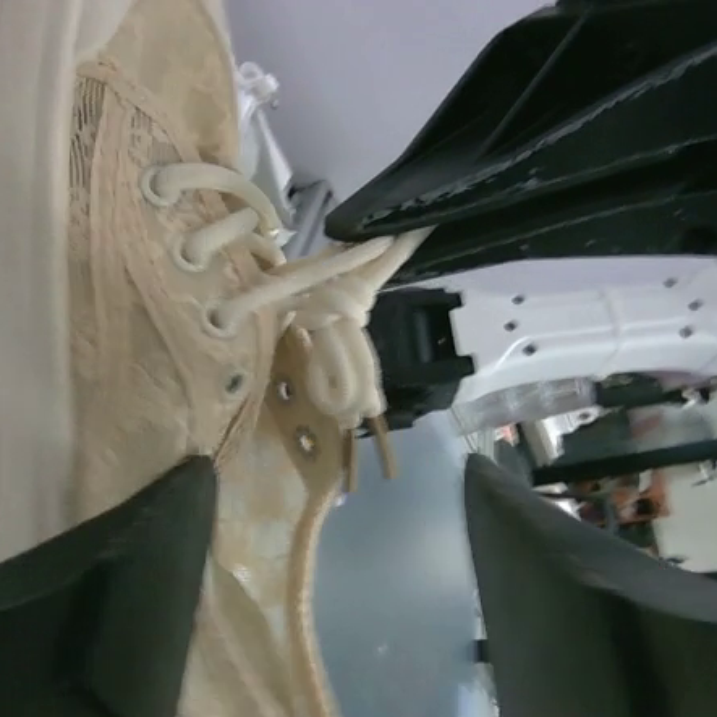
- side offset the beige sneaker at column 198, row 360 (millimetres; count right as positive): -29
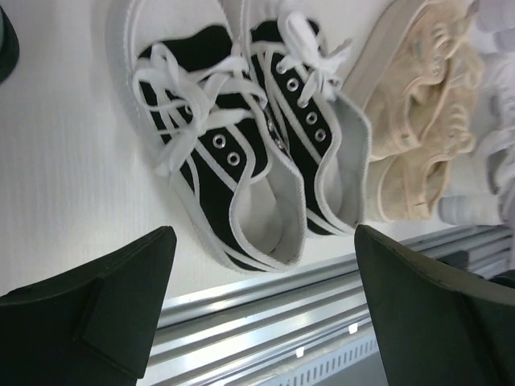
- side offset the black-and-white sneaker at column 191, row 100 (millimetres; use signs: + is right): -45
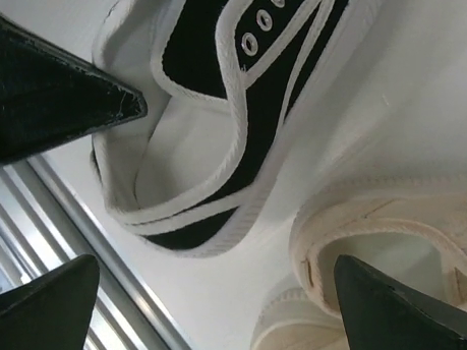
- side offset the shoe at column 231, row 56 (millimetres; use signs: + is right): +6
